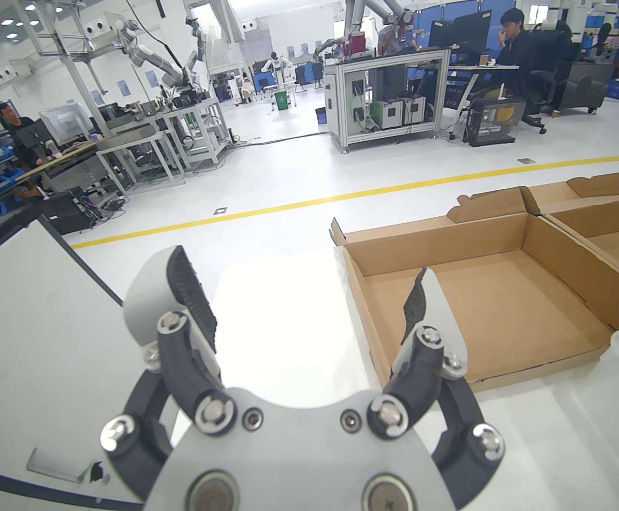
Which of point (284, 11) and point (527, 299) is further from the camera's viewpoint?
point (284, 11)

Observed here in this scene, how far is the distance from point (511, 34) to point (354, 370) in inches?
150.98

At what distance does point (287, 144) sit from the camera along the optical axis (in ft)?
11.865

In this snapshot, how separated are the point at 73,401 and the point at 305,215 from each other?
1716 millimetres

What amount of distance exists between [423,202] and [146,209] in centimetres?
287.1

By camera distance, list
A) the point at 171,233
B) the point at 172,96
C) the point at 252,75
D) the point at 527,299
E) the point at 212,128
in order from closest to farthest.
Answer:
the point at 527,299, the point at 171,233, the point at 172,96, the point at 212,128, the point at 252,75

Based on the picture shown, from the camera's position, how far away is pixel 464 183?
6.230 ft

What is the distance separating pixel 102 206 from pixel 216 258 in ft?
7.677

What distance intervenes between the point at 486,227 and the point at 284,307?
1.184ft

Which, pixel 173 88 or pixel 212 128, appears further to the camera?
pixel 212 128

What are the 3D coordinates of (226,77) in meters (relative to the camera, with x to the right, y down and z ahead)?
(-2.166, -5.192, 6.382)

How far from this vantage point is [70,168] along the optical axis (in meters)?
2.702

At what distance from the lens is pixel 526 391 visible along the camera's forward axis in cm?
23.3

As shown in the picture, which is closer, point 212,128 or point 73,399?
point 73,399

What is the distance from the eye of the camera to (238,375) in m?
0.310

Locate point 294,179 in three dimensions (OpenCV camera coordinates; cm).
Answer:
(-7.4, -86.3, 253.1)

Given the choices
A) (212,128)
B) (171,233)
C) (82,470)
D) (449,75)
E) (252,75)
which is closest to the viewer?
(82,470)

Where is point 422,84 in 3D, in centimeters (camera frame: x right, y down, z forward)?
(152.8, -220.1, 279.3)

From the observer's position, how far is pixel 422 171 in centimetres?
216.9

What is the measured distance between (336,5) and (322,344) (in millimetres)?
7611

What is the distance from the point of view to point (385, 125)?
8.919 feet

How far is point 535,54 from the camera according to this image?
215.9 centimetres

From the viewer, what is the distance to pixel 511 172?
6.286 feet
